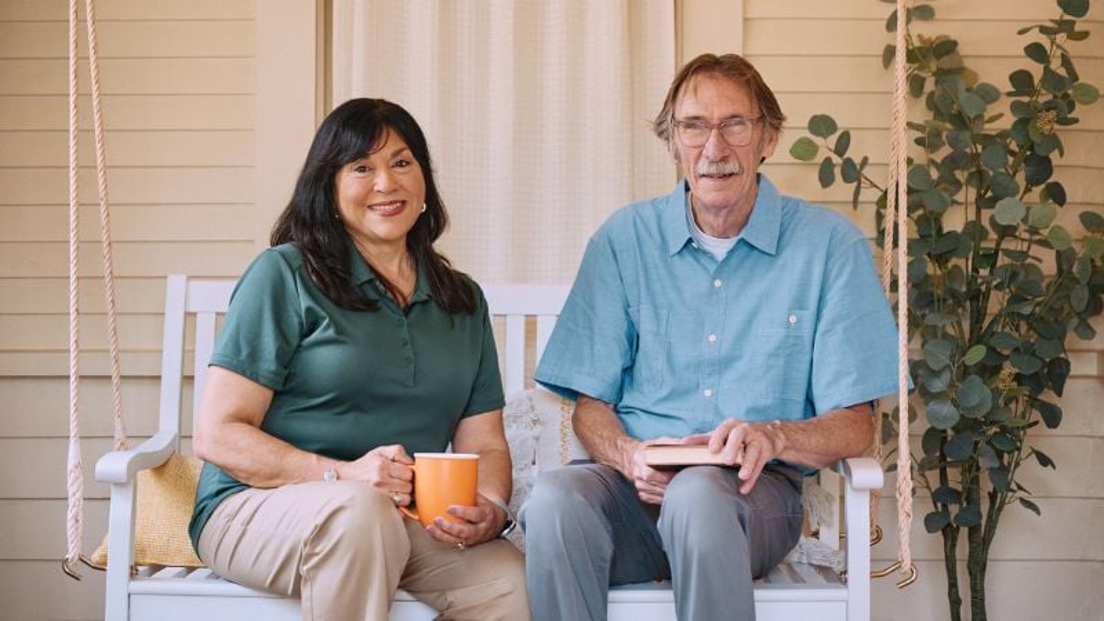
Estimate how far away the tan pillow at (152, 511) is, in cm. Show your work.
Edge pixels: (174, 453), (174, 567)
Real span ≈ 19.7 cm
Span in pixels = 567 - 453 = 114 px
Focal length ≈ 1270 px
Distance = focal length × real span / span in pixels = 1270 × 19.7 / 114 = 219.5 cm
